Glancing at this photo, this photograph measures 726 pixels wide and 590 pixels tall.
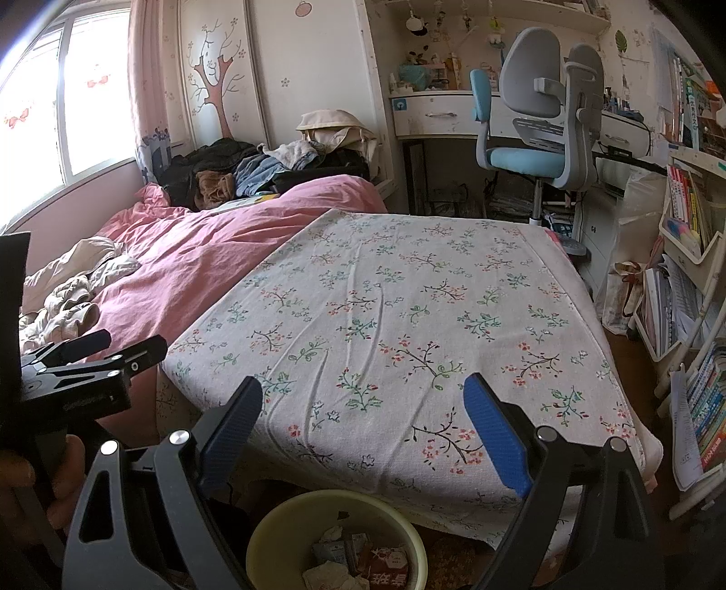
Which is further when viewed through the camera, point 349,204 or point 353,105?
point 353,105

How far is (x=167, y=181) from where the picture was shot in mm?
1065

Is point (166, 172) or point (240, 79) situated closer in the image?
point (240, 79)

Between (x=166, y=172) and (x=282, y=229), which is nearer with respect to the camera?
(x=282, y=229)

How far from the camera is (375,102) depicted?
3.126 feet

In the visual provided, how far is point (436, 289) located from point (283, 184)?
780 mm

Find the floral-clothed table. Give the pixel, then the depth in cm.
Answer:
(409, 295), 33.6 cm

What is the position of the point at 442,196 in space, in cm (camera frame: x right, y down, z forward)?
(47.0, -64.6, 152.4)

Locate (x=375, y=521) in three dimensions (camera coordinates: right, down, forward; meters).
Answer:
(0.019, 0.322, 0.326)

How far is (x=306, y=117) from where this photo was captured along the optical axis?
973 mm

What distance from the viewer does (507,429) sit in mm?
71

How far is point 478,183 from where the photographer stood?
1.443 meters

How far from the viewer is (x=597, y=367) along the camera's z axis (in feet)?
0.604

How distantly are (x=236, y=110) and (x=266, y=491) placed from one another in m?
1.694

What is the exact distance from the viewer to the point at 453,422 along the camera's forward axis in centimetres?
18.4

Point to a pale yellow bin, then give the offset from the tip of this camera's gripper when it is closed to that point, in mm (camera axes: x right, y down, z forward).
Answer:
(272, 531), offset (-120, 263, 136)

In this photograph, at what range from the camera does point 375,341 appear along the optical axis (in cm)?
27.5

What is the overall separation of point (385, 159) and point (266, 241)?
80.7 centimetres

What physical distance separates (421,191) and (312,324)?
4.533 feet
